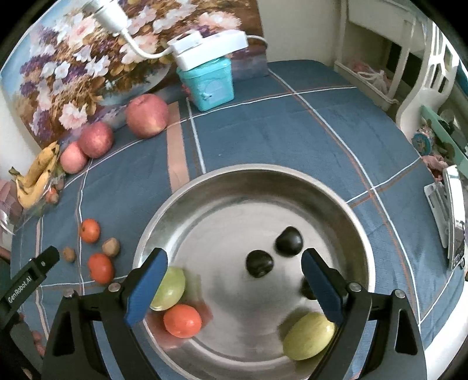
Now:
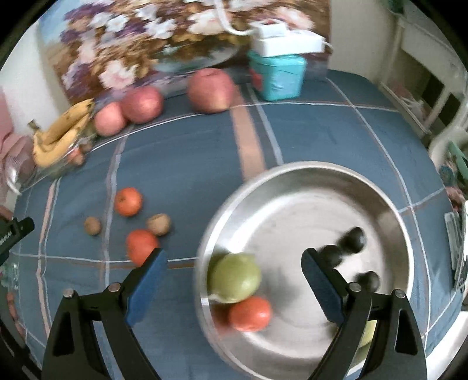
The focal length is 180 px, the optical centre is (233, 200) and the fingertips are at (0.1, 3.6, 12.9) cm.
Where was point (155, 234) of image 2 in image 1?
[108, 256]
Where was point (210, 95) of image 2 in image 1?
[144, 121]
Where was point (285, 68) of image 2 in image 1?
[209, 76]
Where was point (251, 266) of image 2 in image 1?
[176, 277]
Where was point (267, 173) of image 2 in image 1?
[184, 187]
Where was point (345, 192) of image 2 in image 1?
[275, 191]
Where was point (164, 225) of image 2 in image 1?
[113, 248]
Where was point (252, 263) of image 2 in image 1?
[178, 274]
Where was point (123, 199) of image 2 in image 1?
[84, 229]
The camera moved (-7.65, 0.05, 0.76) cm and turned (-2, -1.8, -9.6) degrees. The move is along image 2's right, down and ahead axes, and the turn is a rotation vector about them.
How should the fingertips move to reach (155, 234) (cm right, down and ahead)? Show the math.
In image 1: (108, 256)
Lens distortion: too large to triangulate
Depth ≈ 17.8 cm
Right of the camera ≈ -8.3 cm
Down from the camera ≈ 3.7 cm
Offset = (right, down, depth) - fingertips = (-8.3, 3.7, 17.8) - (0.1, 3.6, 12.9) = (-8.4, 0.1, 4.9) cm
Between the fingers? no
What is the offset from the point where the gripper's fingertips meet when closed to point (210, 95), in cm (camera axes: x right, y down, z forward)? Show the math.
In image 1: (144, 121)
Lens distortion: too large to triangulate
Depth ≈ 22.7 cm
Right of the camera ≈ -3.3 cm
Down from the camera ≈ -15.2 cm
Offset = (right, down, depth) - fingertips = (-3.3, -15.2, 22.7) - (0.1, 3.6, 12.9) = (-3.4, -18.8, 9.8) cm
Between the fingers? no
